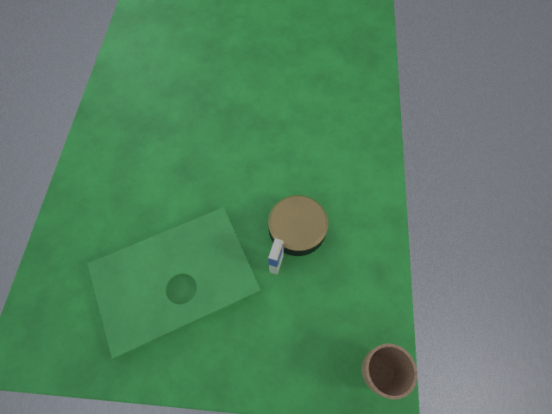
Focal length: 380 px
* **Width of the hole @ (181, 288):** 4 centimetres
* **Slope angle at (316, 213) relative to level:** 0°
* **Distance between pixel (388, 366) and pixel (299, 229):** 21 centimetres
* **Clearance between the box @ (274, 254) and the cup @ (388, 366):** 15 centimetres
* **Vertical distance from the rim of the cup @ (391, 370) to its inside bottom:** 6 centimetres
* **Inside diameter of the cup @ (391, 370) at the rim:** 5 centimetres
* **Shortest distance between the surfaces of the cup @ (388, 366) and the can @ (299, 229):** 15 centimetres
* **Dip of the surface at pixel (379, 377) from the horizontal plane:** 0°
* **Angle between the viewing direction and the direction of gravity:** 24°
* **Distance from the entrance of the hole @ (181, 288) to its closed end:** 1 centimetre
